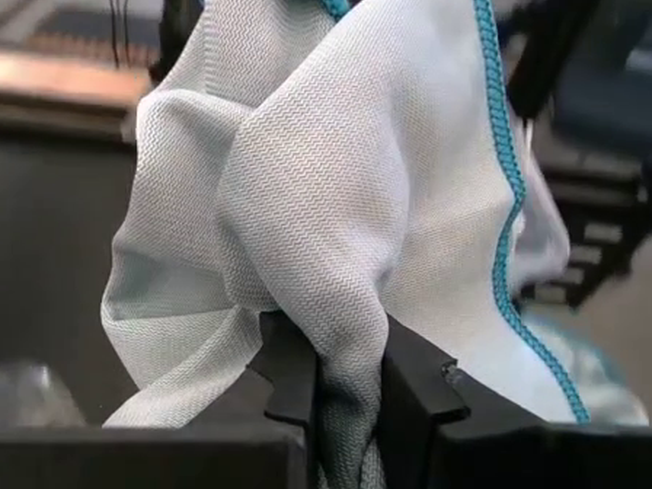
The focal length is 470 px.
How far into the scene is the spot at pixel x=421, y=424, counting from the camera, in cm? approximately 6.3 cm
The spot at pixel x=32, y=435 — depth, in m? approximately 0.033 m
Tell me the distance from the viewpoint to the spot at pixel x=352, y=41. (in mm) approximately 91 mm
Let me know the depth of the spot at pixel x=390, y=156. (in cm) approximately 9.4 cm
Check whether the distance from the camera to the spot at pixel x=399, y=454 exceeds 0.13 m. no
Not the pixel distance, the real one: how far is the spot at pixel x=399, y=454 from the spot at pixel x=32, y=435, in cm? approximately 5.4 cm
